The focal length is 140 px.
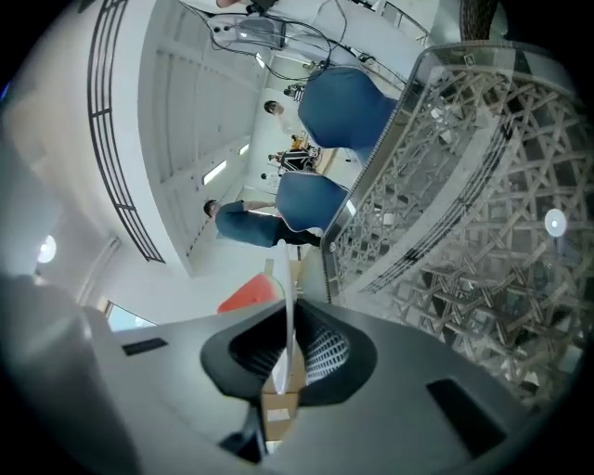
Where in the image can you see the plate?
[290,315]

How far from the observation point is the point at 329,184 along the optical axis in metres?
0.776

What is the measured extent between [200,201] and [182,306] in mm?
2493

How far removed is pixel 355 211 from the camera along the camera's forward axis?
1.158 ft

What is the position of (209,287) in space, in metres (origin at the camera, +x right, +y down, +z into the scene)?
(-1.984, 1.219, 2.783)

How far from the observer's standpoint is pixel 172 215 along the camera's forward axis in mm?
2094

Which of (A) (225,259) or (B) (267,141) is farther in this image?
(B) (267,141)

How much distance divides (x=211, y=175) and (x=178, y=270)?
2244mm

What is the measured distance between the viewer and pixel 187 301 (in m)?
2.378

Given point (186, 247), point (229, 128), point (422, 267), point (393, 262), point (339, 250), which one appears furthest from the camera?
point (229, 128)

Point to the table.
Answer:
[464,260]

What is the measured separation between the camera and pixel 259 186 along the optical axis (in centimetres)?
635.5

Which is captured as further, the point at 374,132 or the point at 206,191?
the point at 206,191

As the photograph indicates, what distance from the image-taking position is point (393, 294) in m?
0.192

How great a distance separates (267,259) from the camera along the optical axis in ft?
12.651

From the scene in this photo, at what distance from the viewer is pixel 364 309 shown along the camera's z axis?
0.809 feet

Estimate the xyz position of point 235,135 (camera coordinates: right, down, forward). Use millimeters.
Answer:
(-2019, -3266, 3867)

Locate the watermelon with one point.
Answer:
(250,293)

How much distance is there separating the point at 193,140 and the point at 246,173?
4.161 m

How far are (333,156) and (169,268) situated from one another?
4.030 m
